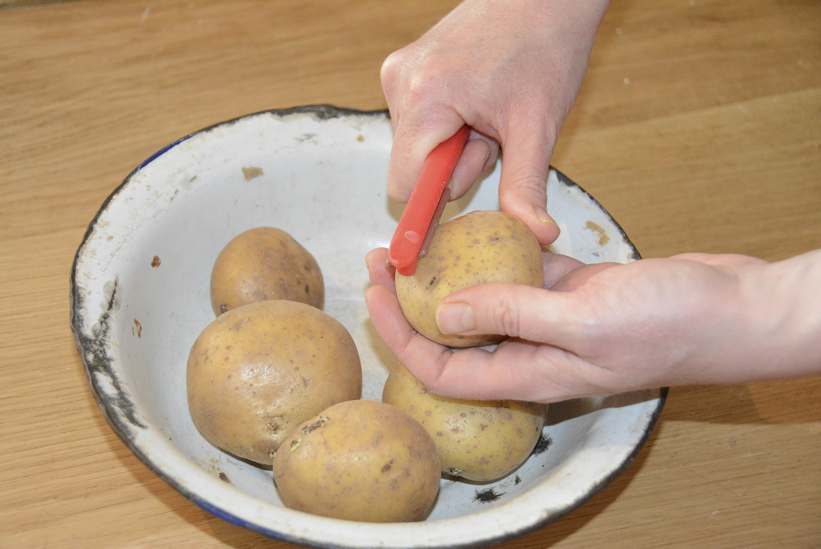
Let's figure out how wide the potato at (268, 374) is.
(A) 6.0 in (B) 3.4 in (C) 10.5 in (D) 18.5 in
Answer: B
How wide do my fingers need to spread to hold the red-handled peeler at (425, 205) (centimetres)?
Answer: 1.6 cm
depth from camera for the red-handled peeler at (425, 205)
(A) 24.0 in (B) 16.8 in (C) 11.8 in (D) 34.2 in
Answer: B
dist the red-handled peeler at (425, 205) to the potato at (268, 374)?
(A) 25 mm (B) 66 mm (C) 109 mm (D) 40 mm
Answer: C
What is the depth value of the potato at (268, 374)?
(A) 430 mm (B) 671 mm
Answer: A
